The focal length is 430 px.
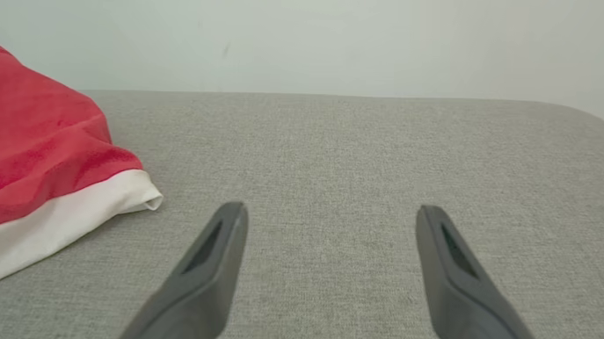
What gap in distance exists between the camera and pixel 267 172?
296 millimetres

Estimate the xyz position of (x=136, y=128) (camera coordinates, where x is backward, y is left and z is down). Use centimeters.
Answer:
(-35.0, 12.9, -3.2)

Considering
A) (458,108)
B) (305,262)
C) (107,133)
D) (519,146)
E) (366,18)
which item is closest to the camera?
(305,262)

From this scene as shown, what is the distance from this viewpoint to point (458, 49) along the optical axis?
0.584 m

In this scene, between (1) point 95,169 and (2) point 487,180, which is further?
(2) point 487,180

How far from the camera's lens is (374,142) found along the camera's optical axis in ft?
1.109

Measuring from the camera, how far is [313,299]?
0.211 metres

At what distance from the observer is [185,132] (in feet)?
1.134

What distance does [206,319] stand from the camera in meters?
0.085

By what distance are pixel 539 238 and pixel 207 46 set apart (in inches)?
19.16

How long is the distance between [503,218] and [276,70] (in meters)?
0.420

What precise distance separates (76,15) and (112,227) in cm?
44.7

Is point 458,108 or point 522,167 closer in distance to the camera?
point 522,167

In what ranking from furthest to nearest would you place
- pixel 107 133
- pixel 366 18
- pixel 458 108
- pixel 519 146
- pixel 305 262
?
pixel 366 18 → pixel 458 108 → pixel 519 146 → pixel 107 133 → pixel 305 262

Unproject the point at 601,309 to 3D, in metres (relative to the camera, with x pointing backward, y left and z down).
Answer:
(-0.209, -0.151, 0.071)

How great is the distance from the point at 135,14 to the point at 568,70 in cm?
60.8

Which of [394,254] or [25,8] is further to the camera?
[25,8]

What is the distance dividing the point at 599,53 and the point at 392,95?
0.991 feet

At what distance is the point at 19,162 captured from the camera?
0.246 m

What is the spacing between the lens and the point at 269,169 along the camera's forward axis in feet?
0.984

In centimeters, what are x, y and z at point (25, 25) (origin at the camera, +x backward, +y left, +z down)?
(-58.9, 36.5, -19.2)

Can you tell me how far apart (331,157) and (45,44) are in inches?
19.43

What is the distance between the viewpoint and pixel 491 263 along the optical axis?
0.231m
